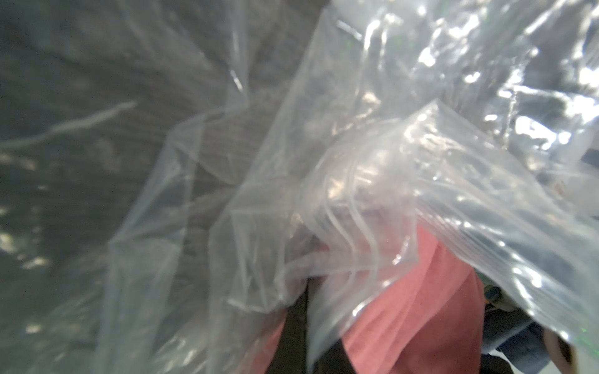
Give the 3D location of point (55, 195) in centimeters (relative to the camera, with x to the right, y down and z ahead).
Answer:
(-6.2, 0.3, 5.3)

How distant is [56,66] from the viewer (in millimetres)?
48

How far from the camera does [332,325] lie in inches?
2.77

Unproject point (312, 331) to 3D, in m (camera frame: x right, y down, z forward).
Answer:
(0.004, 0.045, 0.068)

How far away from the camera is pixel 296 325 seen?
0.070 m

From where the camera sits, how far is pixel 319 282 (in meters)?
0.093

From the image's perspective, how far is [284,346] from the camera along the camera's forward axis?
63 mm

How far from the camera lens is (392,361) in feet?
0.409

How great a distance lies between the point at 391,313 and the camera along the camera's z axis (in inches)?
4.80

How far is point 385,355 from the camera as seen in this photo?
0.123m

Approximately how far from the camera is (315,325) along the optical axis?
7.1cm

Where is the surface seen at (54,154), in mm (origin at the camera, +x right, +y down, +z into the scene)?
(-60, -7, 51)
